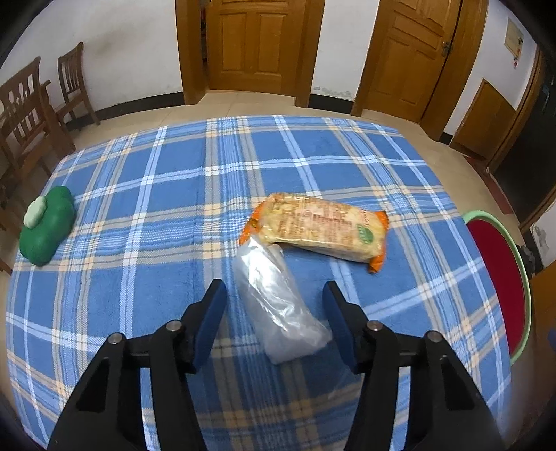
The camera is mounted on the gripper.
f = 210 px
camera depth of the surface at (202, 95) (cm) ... 151.3
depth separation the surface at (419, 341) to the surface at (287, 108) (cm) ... 136.3
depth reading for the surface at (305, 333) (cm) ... 9.3
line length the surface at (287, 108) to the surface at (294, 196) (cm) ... 155.9
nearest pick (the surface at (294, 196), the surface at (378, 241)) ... surface at (378, 241)
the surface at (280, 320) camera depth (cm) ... 9.6
